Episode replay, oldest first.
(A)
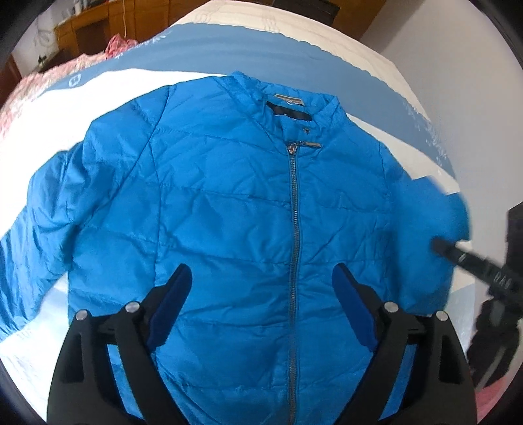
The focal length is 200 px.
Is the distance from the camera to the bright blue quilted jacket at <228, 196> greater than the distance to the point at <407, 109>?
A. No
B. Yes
A.
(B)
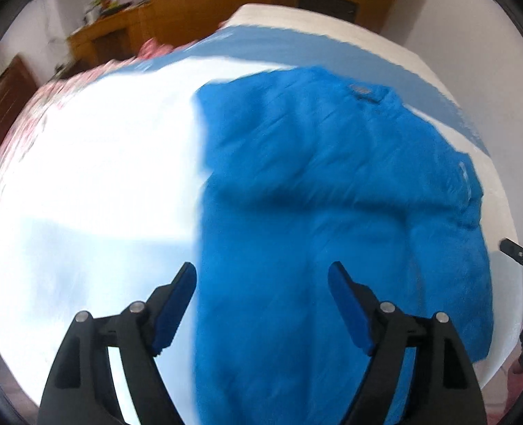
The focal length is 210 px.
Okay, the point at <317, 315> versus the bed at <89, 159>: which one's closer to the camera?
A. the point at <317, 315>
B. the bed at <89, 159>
A.
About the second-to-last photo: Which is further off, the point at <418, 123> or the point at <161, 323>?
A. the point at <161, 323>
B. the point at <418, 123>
B.
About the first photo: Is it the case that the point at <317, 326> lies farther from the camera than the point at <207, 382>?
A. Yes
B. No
A.
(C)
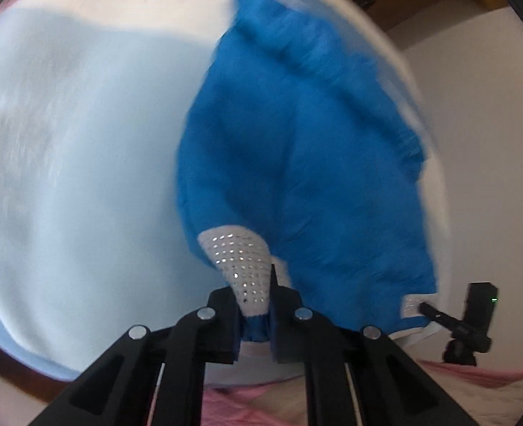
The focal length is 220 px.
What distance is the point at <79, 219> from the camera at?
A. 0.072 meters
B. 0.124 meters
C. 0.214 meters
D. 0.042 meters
B.
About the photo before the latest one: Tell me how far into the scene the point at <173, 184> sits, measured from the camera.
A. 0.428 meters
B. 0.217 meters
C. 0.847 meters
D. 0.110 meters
B.
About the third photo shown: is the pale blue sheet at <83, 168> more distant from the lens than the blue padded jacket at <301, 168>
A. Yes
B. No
B.
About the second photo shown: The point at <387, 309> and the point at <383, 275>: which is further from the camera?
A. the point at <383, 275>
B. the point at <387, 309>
A.
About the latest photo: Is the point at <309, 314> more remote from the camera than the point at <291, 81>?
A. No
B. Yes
A.
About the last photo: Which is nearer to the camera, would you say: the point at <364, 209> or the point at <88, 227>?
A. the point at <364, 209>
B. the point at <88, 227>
B.
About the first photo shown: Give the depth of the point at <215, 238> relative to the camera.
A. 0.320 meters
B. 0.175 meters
B.
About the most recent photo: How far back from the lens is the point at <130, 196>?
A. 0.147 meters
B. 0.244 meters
A.
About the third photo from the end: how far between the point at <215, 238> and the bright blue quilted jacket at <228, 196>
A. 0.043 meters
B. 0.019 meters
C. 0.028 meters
A.
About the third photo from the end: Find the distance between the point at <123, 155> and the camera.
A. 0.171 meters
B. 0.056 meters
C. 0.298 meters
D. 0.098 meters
A.
